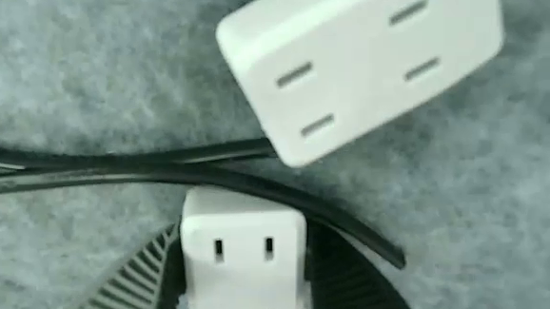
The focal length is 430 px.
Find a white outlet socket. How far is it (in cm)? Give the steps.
Location: (244, 298)
Endpoints: (187, 279), (304, 284)
Size in the image = √((304 − 187)² + (284 − 279)²) = 117 px
Physical size ≈ 3.0 cm
Depth = focal length × physical size / size in the image = 430 × 3.0 / 117 = 11.0 cm
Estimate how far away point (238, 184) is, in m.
0.106
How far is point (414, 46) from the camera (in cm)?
7.7
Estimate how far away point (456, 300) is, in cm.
13.1
